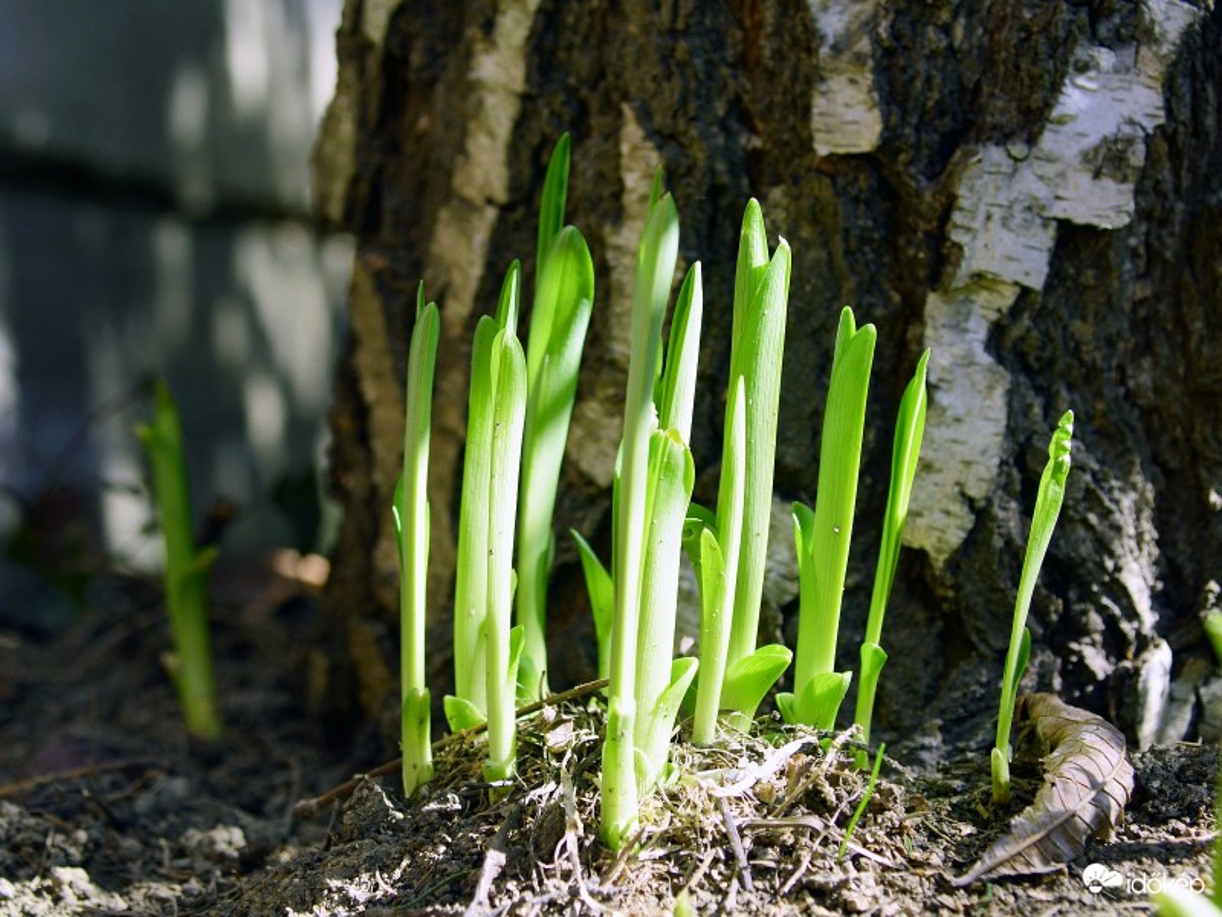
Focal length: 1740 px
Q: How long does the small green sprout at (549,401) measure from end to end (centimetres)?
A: I'd put the small green sprout at (549,401) at 13.5 cm.
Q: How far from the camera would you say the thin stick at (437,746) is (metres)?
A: Looks like 0.430 m.
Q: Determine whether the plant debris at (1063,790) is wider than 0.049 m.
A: no
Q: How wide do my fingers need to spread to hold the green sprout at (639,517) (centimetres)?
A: Best guess: 1.4 cm.
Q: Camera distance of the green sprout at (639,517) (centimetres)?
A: 36.1 cm.
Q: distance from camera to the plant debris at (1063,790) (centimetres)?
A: Looks like 40.0 cm.
